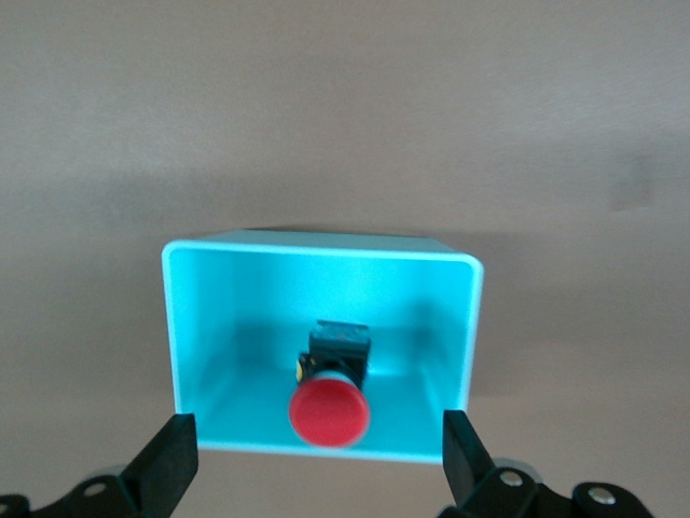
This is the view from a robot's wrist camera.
Would the cyan bin at (x=323, y=250) remain out of reach after the fingertips travel 3 centimetres straight toward it? Answer: Yes.
gripper goes 2 centimetres forward, fingertips past the red button at (x=329, y=411)? Answer: No.
To be placed on the cyan bin at (x=323, y=250), does the red button at (x=329, y=411) have to go down or up in the frame? Answer: Up.
